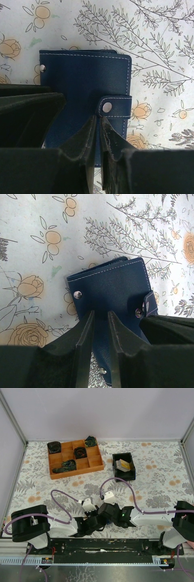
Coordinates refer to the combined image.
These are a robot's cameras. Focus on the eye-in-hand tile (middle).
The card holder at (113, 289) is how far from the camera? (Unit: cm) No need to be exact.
The depth is 16 centimeters.
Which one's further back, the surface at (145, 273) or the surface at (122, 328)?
The surface at (145, 273) is farther.
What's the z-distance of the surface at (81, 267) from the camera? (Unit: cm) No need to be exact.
It's 16 centimeters away.
